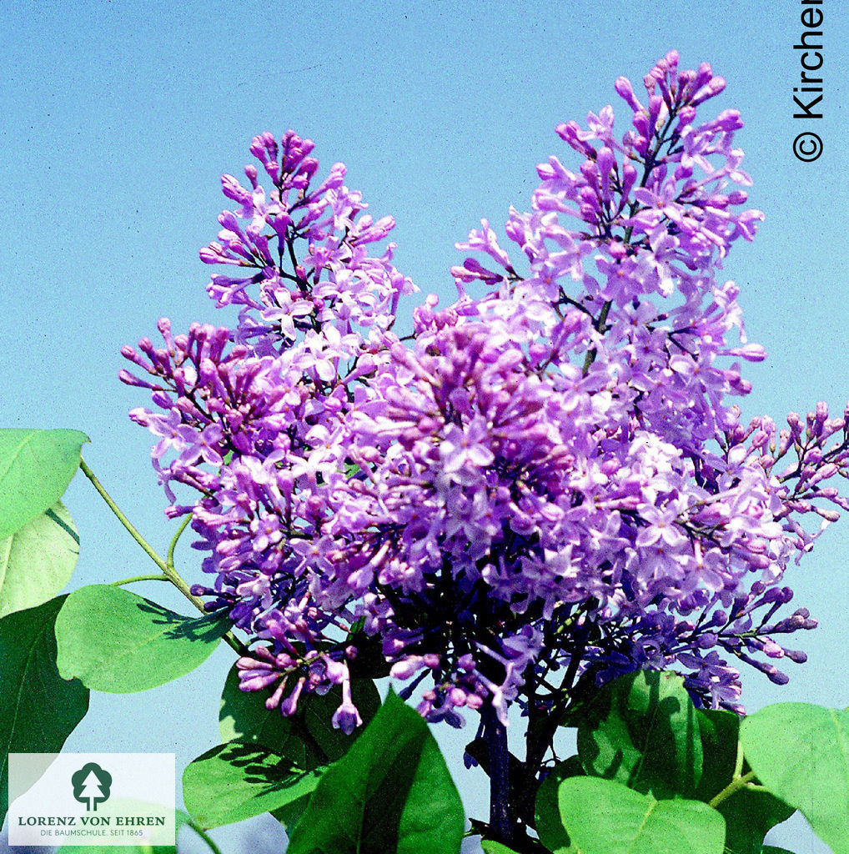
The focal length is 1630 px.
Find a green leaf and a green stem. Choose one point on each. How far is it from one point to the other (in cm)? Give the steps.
Green leaf: at (130, 640), depth ≈ 51.2 cm
Green stem: at (154, 555), depth ≈ 56.5 cm
Gap in the image plane ≈ 2.3 cm
Depth gap = 56.5 − 51.2 = 5.3 cm
Total distance = √(gap in the image plane² + depth gap²) = √(2.3² + 5.3²) = 5.8 cm
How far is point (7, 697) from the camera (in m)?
0.555
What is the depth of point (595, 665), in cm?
53.1
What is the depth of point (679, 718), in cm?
50.6
